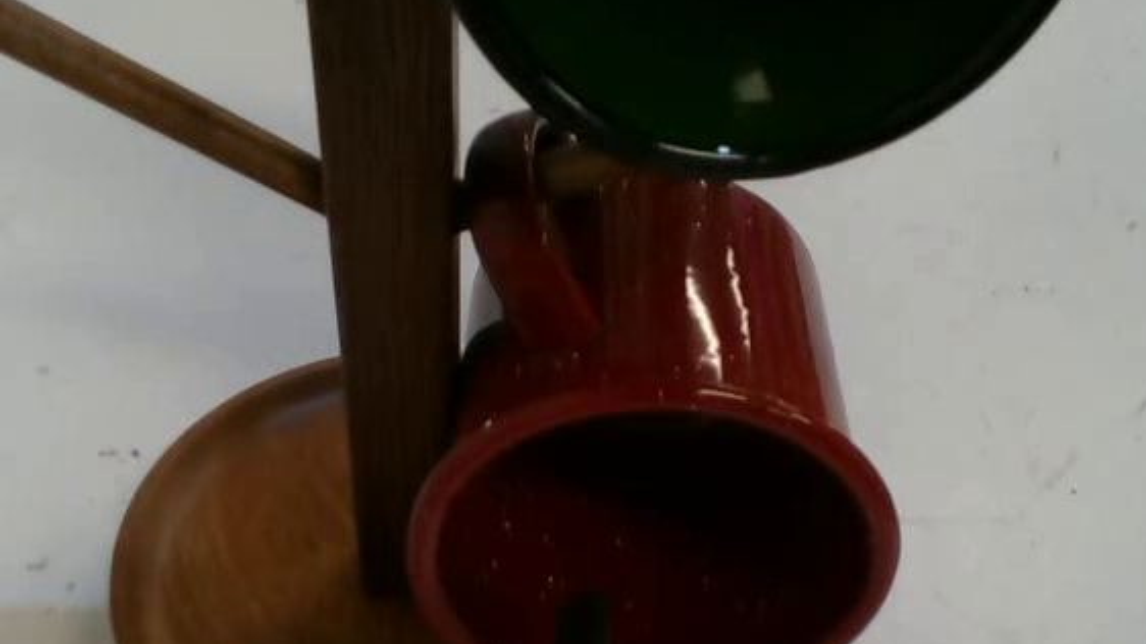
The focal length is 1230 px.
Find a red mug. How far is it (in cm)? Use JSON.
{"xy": [655, 457], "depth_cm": 33.3}
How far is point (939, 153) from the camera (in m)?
0.510
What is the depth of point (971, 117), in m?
0.529
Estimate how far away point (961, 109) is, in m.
0.533
